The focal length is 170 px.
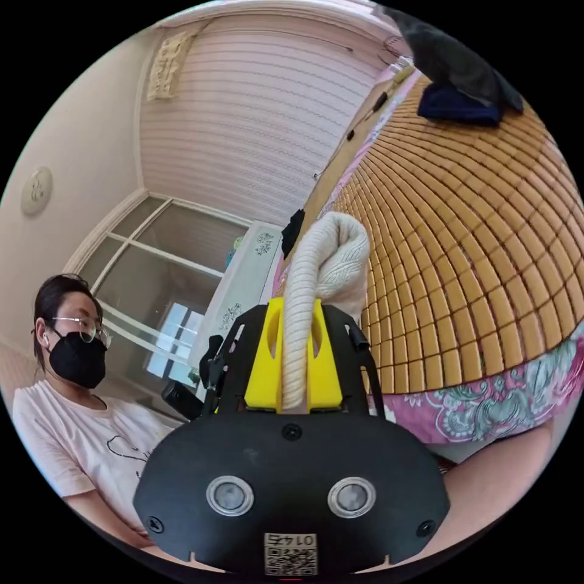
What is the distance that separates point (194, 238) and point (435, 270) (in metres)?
2.408

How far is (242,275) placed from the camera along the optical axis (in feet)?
5.974

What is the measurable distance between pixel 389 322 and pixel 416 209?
0.754 ft

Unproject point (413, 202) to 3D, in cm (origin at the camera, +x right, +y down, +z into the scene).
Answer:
(25.5, -19.5, 26.5)

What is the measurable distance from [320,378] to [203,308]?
183.2cm

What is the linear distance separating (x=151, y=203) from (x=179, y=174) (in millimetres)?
698

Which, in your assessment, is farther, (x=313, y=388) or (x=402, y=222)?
(x=402, y=222)

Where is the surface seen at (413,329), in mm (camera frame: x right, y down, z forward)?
(183, 47, 214)

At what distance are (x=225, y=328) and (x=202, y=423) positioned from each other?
5.295 feet

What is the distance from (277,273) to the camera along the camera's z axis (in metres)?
1.864

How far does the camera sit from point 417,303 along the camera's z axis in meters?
0.220

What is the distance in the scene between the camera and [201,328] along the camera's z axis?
4.873 feet

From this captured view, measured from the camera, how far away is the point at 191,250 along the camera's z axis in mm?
1874

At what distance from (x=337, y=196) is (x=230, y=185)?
177.2 cm

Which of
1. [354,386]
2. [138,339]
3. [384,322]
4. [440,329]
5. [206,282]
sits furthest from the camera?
[206,282]

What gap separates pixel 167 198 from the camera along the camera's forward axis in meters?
1.988

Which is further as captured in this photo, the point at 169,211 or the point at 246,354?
the point at 169,211

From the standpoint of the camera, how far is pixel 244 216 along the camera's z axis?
2.284 metres

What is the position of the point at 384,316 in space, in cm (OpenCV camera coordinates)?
(17.1, 3.4, 28.1)

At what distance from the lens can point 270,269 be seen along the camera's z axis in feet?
6.298

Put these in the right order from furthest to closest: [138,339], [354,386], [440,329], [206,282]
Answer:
[206,282], [138,339], [440,329], [354,386]

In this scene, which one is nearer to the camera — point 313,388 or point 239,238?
point 313,388

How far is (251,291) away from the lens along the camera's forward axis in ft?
5.768
